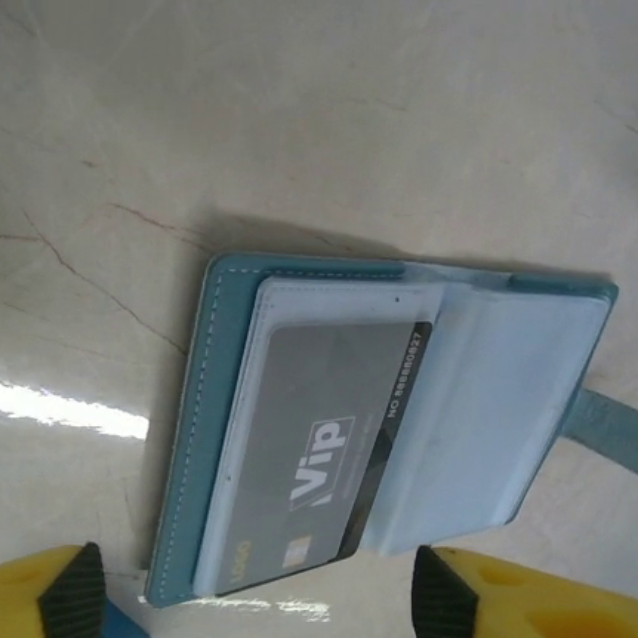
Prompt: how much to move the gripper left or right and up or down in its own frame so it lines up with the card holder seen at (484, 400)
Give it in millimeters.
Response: 73 millimeters right and 21 millimeters down

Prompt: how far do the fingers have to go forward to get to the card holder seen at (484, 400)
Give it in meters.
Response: 0.092 meters

